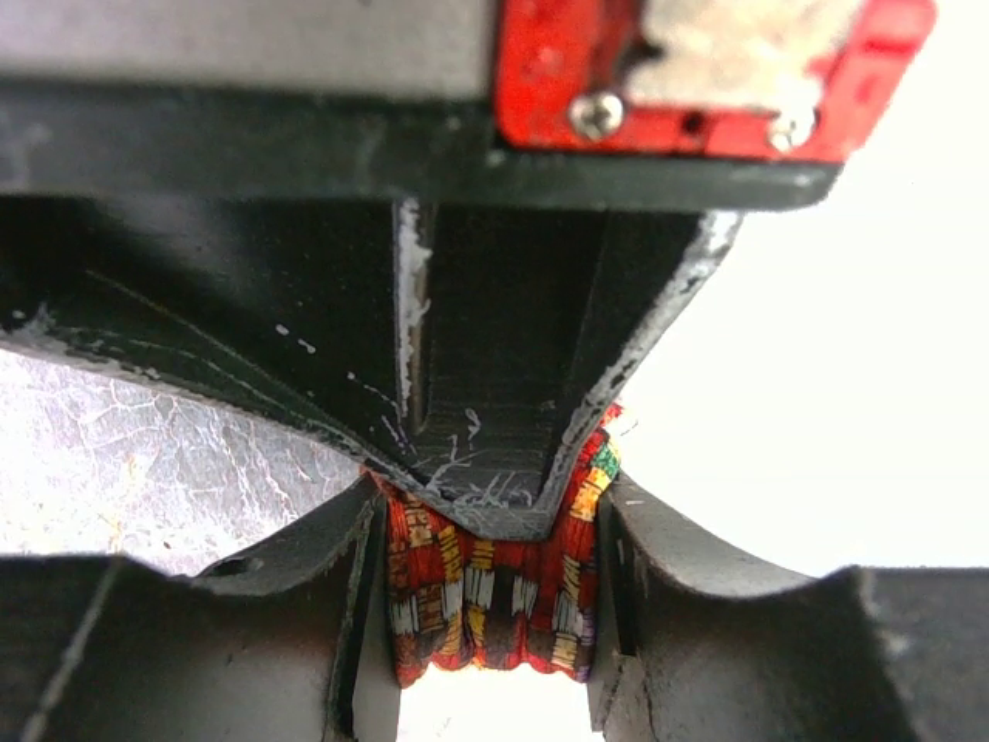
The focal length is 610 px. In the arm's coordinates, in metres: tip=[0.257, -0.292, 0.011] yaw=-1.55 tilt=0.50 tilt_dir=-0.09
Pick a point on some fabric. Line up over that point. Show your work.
Fabric: at (472, 602)
Where the gripper would land: (496, 449)
Error right in the picture: about -0.007 m
Error up in the picture: about -0.005 m
Picture right, in the arm's axes = (cos(yaw), sin(yaw)) = (cos(-1.55), sin(-1.55)) = (0.021, -1.000)
Picture up, in the arm's axes = (-sin(yaw), cos(yaw)) = (1.000, 0.021)
Move = error right * picture right + error up * picture up = -0.007 * (0.021, -1.000) + (-0.005) * (1.000, 0.021) = (-0.005, 0.007) m
Goal = tip + move = (0.257, -0.292) + (-0.005, 0.007) = (0.252, -0.285) m
Distance to move = sqrt((-0.005)^2 + 0.007^2) = 0.009 m
Lined up already (within 0.02 m)? 0.009 < 0.02, so yes
